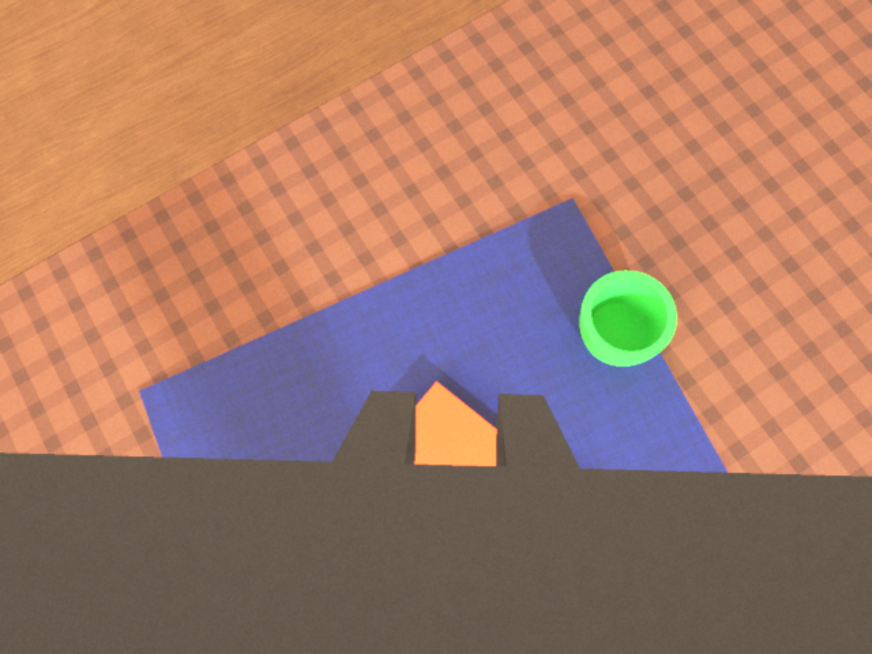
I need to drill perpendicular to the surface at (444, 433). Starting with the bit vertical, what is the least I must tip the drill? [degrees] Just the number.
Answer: 0
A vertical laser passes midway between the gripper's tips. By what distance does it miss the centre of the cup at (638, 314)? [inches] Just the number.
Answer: 5.1
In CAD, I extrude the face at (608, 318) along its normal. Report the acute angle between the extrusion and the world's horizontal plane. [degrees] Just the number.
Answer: 90
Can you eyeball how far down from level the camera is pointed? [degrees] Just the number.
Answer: 74
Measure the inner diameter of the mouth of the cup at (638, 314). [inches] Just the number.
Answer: 1.5
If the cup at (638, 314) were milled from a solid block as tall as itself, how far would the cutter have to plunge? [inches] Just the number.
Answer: 1.1
